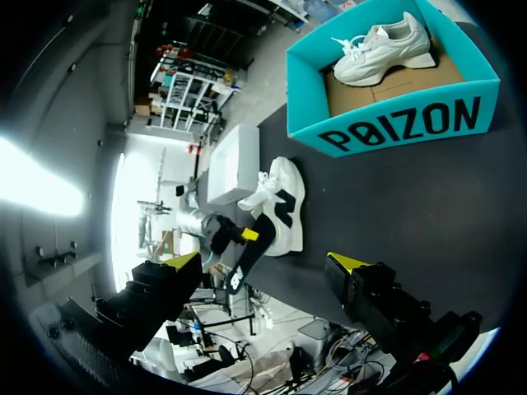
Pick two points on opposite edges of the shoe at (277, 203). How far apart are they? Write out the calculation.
Physical span ≈ 25.0 cm
Endpoints: (260, 173), (302, 249)
Apparent span = √((302 − 260)² + (249 − 173)²) = 87 px
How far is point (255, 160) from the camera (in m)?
0.69
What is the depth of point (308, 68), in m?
0.39
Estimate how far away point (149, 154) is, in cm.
404.2
